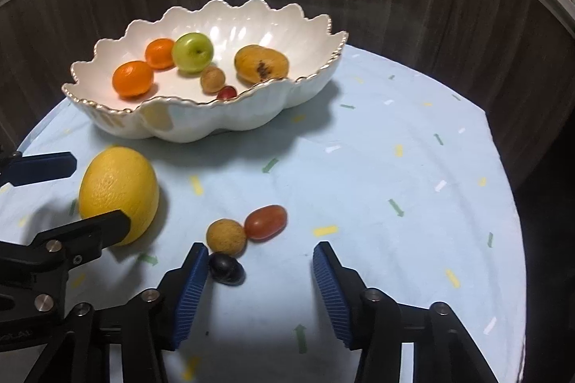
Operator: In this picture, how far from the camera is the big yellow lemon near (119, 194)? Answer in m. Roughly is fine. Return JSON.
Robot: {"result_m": 0.12}
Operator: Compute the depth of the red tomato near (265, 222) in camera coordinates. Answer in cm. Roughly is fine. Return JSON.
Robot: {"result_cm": 14}
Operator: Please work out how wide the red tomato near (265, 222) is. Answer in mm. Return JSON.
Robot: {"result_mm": 19}
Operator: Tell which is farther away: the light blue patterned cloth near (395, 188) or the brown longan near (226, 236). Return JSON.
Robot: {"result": "light blue patterned cloth"}
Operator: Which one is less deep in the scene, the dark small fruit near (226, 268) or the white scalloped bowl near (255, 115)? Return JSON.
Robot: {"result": "dark small fruit"}
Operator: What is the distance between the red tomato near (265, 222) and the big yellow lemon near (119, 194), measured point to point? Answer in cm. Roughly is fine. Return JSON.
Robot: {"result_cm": 8}
